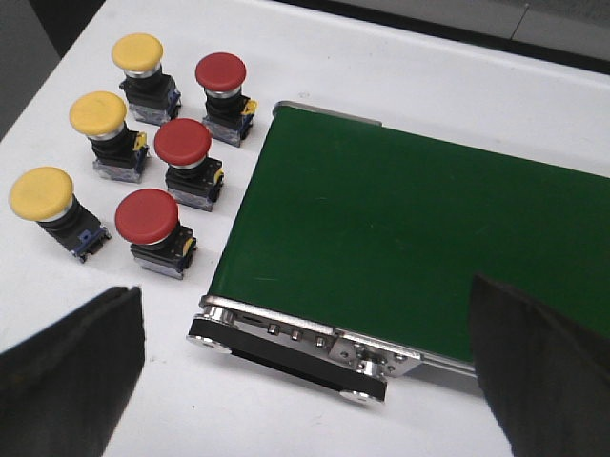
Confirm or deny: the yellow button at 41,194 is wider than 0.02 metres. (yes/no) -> Yes.
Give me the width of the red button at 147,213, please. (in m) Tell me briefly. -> The real-world width of the red button at 147,213 is close to 0.037 metres.
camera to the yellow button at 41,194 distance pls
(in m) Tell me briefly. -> Along the camera's viewing axis, the yellow button at 41,194 is 0.293 metres out.
